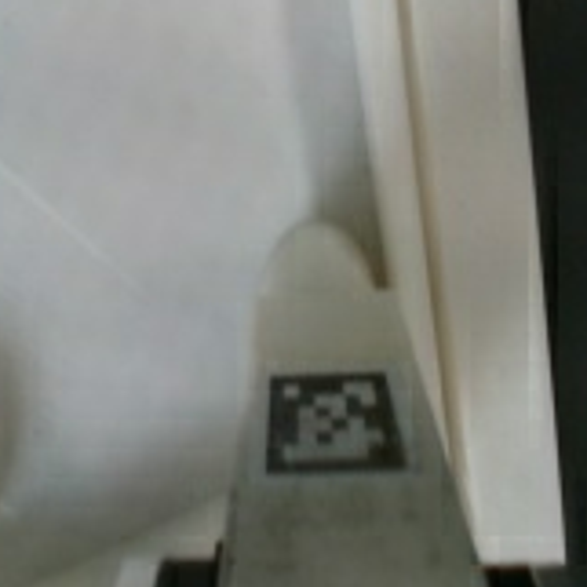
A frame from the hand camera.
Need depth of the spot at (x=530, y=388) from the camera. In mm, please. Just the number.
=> 129
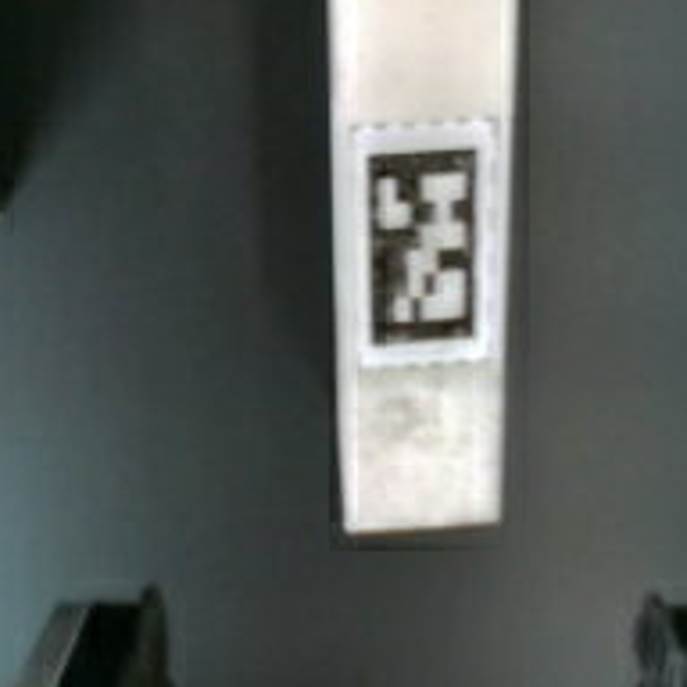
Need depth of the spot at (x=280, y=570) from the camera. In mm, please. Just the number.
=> 146
